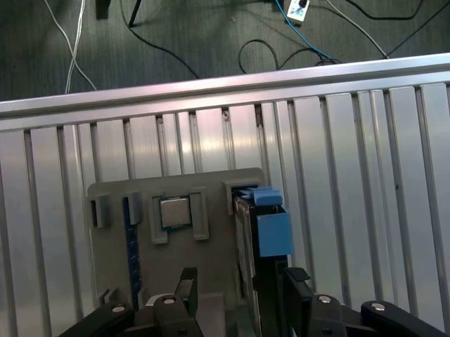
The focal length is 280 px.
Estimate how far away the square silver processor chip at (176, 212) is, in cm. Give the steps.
Actual span ≈ 3.1 cm
Opposite edges: (161, 214), (189, 211)
Apparent span = √((189 - 161)² + (214 - 211)²) = 28 px
Depth = focal length × actual span / apparent span = 280 × 3.1 / 28 = 31.0 cm
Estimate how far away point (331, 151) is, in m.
0.34
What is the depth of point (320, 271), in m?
0.33
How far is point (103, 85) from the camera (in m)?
1.17
